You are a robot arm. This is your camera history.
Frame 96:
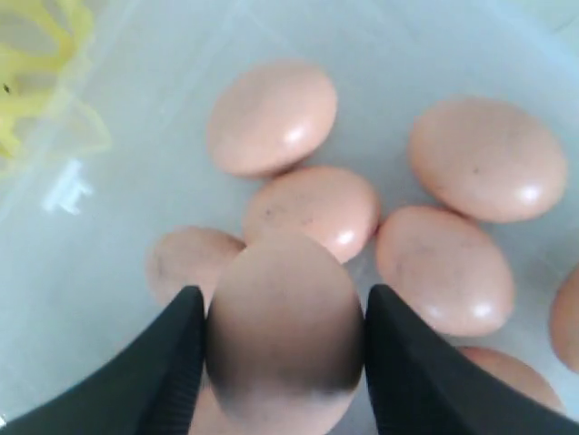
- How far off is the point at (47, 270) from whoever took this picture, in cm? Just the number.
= 25.8
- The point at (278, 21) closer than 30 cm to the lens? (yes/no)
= Yes
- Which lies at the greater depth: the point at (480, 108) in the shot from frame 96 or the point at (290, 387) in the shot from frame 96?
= point at (480, 108) in the shot from frame 96
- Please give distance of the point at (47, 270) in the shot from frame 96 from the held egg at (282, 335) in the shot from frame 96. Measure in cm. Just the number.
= 20.9
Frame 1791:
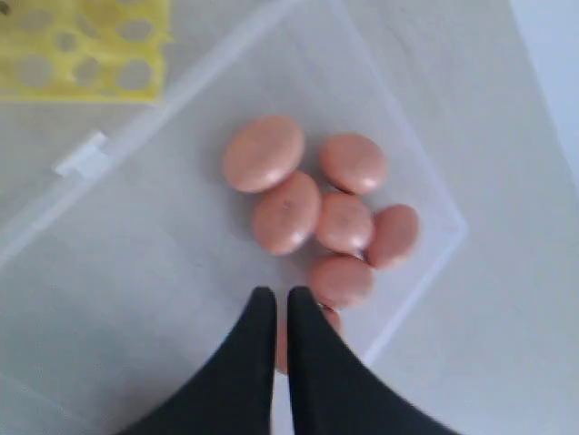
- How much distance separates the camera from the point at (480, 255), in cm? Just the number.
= 46.6
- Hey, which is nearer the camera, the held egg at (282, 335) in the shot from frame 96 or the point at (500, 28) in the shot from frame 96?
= held egg at (282, 335) in the shot from frame 96
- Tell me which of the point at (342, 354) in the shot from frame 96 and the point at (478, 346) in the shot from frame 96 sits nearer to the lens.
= point at (342, 354) in the shot from frame 96
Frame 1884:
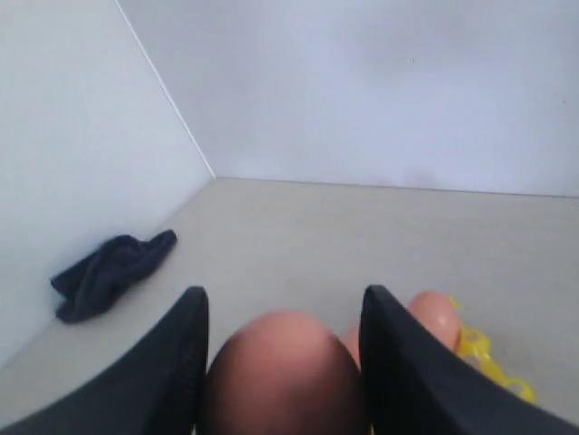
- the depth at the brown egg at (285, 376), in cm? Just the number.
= 8.1
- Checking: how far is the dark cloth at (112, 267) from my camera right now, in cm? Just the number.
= 71.1
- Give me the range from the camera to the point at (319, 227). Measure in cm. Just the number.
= 63.0
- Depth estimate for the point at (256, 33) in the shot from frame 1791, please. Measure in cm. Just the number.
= 30.1
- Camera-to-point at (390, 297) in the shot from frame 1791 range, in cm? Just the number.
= 40.6
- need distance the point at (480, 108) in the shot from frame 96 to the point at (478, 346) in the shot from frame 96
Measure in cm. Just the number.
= 10.5
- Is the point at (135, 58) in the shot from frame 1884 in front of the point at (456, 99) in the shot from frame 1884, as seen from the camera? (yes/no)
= No
